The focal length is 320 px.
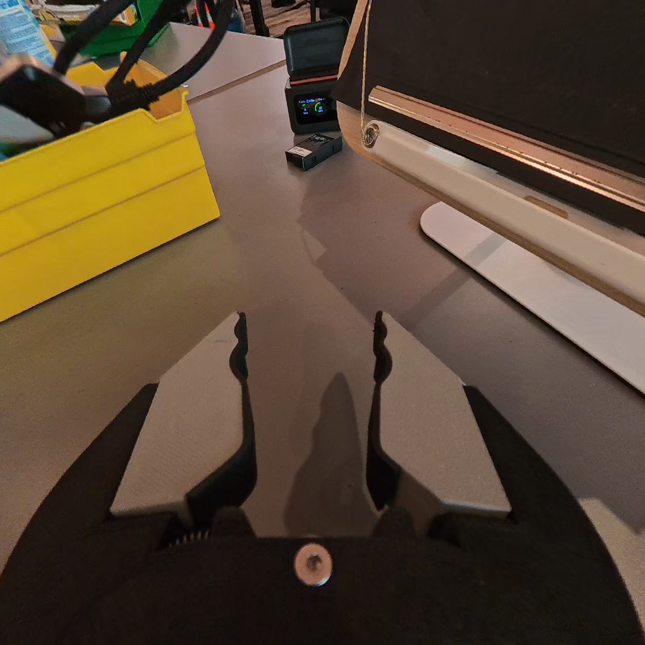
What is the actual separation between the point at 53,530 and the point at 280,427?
0.13 meters

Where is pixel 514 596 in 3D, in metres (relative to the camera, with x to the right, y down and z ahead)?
(0.028, 0.040, 0.045)

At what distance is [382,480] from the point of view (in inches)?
2.78

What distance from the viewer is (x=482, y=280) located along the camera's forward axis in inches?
9.22

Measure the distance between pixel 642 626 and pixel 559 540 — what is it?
123 millimetres

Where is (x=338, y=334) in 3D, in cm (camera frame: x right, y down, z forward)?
(1.0, 1.0, 21.8)

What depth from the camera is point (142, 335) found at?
0.24 metres

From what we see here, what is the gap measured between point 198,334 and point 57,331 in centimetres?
12.3

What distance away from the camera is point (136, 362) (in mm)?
222

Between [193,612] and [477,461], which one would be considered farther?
[477,461]

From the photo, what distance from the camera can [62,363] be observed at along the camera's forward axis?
229 millimetres

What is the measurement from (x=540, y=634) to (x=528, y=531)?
0.71 inches

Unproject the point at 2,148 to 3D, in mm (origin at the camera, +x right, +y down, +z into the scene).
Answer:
(-234, -126, 236)

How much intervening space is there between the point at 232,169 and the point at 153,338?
0.24 meters

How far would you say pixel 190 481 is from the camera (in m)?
0.06

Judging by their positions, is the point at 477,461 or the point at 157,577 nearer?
the point at 157,577

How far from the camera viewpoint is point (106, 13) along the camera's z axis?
200mm

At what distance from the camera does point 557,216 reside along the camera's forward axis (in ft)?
0.40

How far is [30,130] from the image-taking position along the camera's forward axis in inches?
8.54

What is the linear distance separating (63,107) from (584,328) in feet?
1.19
